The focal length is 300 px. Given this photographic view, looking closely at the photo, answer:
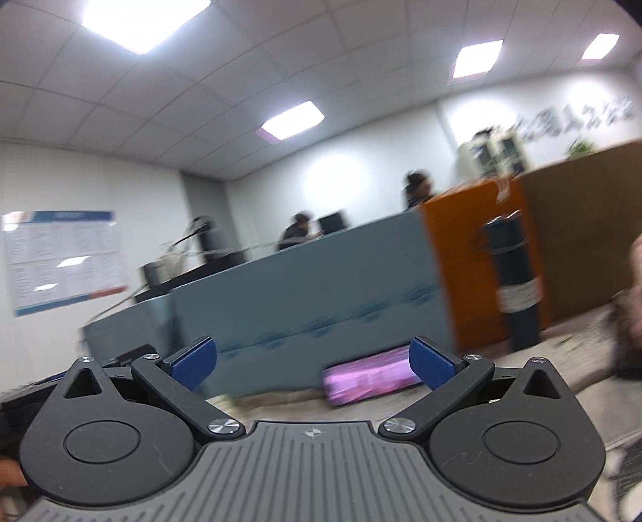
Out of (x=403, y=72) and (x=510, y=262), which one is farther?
(x=403, y=72)

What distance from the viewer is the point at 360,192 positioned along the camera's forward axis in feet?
12.658

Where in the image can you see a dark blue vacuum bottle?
(514,281)

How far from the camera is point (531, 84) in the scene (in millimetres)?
2738

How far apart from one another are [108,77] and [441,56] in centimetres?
303.6

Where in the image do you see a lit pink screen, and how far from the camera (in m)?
[369,380], 0.447 m

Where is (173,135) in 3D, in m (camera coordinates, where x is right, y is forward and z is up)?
(-1.368, 2.572, 1.315)

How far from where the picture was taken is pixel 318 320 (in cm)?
47.6

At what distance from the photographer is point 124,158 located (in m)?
2.529

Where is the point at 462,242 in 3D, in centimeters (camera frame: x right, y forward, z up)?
(24.6, 44.2, 4.1)

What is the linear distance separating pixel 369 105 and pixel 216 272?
136.63 inches

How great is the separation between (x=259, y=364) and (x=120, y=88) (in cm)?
226.1

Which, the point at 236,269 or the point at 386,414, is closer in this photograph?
the point at 386,414

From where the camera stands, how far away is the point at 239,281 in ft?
1.619

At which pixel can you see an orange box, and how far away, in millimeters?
(470, 261), 440 millimeters

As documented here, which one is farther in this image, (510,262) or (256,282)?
(256,282)

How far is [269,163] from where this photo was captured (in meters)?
4.230

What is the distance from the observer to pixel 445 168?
3430 millimetres

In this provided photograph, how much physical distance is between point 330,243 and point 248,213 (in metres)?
4.079

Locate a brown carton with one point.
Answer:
[590,225]

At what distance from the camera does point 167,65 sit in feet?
5.235
